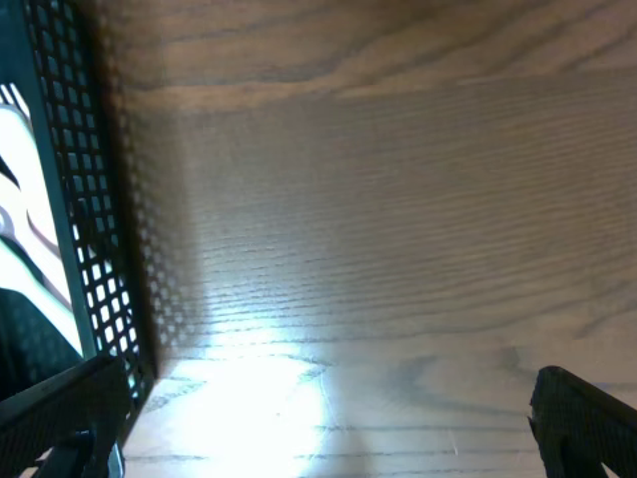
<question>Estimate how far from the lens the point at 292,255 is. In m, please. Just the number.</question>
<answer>0.291</answer>
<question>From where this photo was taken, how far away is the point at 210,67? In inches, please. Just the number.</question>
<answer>10.8</answer>
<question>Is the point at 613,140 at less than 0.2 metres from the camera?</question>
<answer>no</answer>
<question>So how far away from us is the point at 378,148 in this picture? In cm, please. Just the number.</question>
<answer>27.8</answer>
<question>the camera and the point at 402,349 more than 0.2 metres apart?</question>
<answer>yes</answer>
